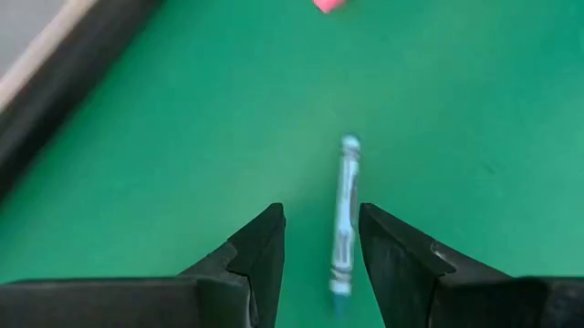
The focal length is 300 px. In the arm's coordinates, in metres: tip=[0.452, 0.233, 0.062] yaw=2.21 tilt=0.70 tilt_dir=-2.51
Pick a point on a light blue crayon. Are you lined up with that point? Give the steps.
Light blue crayon: at (345, 214)
Spot straight below the gripper: (313, 235)
Offset right in the image: about 0.016 m
Offset up in the image: about 0.010 m
Image right, in the arm's axes = (cos(yaw), sin(yaw)) = (cos(2.21), sin(2.21)) = (-0.597, 0.803)
Image up, in the arm's axes = (-sin(yaw), cos(yaw)) = (-0.803, -0.597)
Move = offset right * image right + offset up * image up = 0.016 * (-0.597, 0.803) + 0.010 * (-0.803, -0.597) = (-0.018, 0.007) m
Target = tip + move = (0.452, 0.233) + (-0.018, 0.007) = (0.434, 0.240) m
Distance to move = sqrt((-0.018)^2 + 0.007^2) = 0.019 m
Lined up (within 0.02 m)? 0.019 < 0.02, so yes
